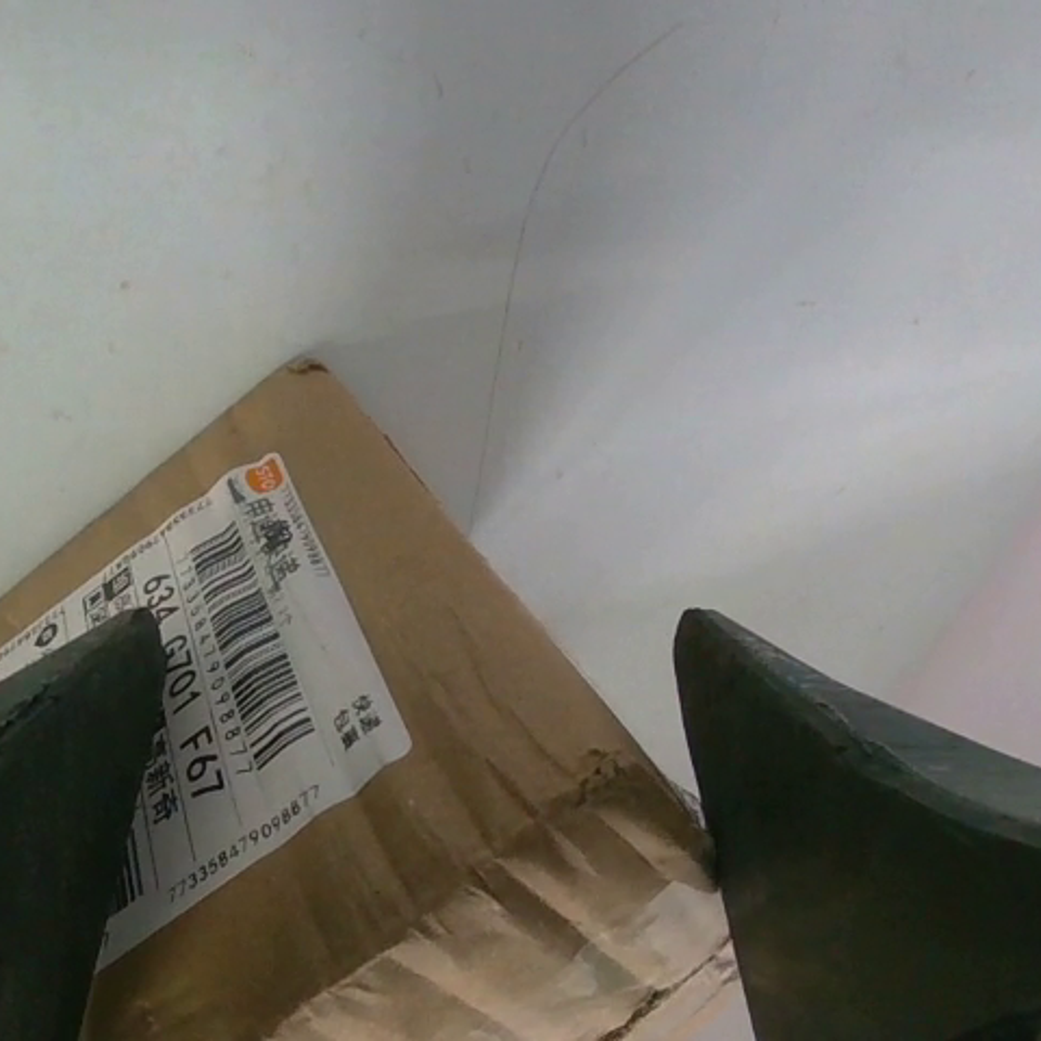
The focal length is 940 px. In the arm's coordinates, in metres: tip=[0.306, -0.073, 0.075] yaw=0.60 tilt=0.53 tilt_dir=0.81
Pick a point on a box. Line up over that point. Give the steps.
Box: at (478, 901)
Spot straight below the gripper: (414, 633)
Error right in the image: about -0.017 m (measured parallel to the ground, though from here the point appears right of the landing spot)
Error up in the image: about 0.008 m (measured parallel to the ground, though from here the point appears below the landing spot)
Image right, in the arm's axes = (cos(yaw), sin(yaw)) = (cos(0.60), sin(0.60)) = (0.825, 0.565)
Image up, in the arm's axes = (-sin(yaw), cos(yaw)) = (-0.565, 0.825)
Move = error right * image right + error up * image up = -0.017 * (0.825, 0.565) + 0.008 * (-0.565, 0.825) = (-0.019, -0.003) m
Target = tip + move = (0.306, -0.073) + (-0.019, -0.003) = (0.287, -0.076) m
Distance to move = sqrt((-0.019)^2 + (-0.003)^2) = 0.019 m
Lined up already (within 0.02 m)? 0.019 < 0.02, so yes
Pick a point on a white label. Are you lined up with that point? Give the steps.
White label: at (278, 736)
Spot straight below the gripper: (414, 633)
Error right in the image: about -0.027 m
Error up in the image: about 0.003 m
Image right, in the arm's axes = (cos(yaw), sin(yaw)) = (cos(0.60), sin(0.60)) = (0.825, 0.565)
Image up, in the arm's axes = (-sin(yaw), cos(yaw)) = (-0.565, 0.825)
Move = error right * image right + error up * image up = -0.027 * (0.825, 0.565) + 0.003 * (-0.565, 0.825) = (-0.024, -0.013) m
Target = tip + move = (0.306, -0.073) + (-0.024, -0.013) = (0.282, -0.086) m
Distance to move = sqrt((-0.024)^2 + (-0.013)^2) = 0.027 m
Lined up (within 0.02 m)? 0.027 >= 0.02, so no
